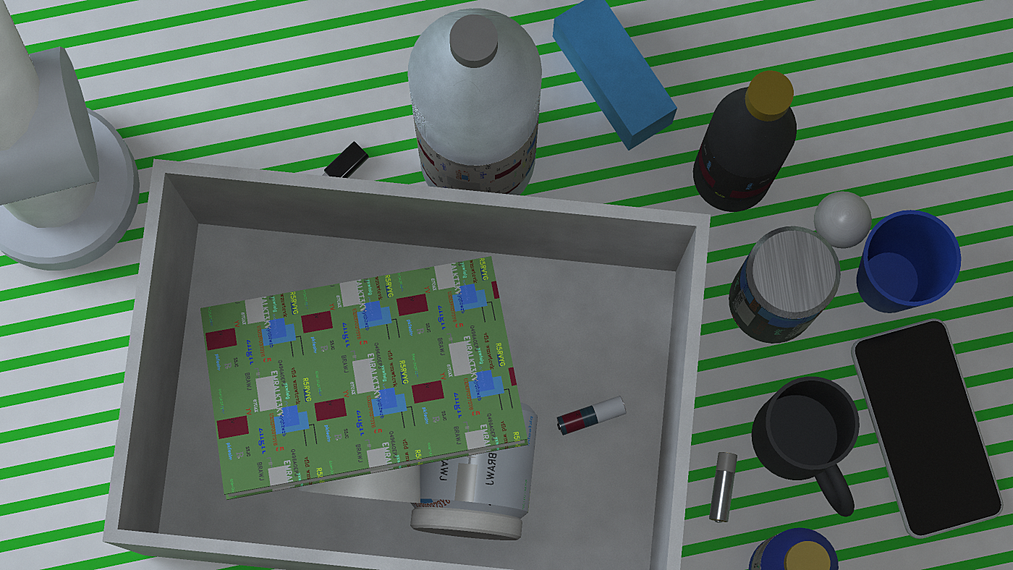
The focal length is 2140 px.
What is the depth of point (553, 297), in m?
1.607
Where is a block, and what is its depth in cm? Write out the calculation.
Location: (613, 71)
Opposite edges: (587, 88), (640, 53)
Span in pixels = √((640 - 587)² + (88 - 53)²) = 64 px
Real span ≈ 4.9 cm
Depth = focal length × real span / span in pixels = 2140 × 4.9 / 64 = 163.8 cm
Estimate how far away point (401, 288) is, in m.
1.479
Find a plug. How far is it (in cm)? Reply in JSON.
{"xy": [346, 162], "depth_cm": 161.7}
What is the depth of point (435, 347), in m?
1.458
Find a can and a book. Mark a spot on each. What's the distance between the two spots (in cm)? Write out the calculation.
Can: pixel (784, 284), depth ≈ 148.8 cm
Book: pixel (361, 377), depth ≈ 145.1 cm
Offset across the image ≈ 29.9 cm
Depth offset = 148.8 - 145.1 = 3.7 cm
Distance = √(offset across the image² + depth offset²) = √(29.9² + 3.7²) = 30.1 cm
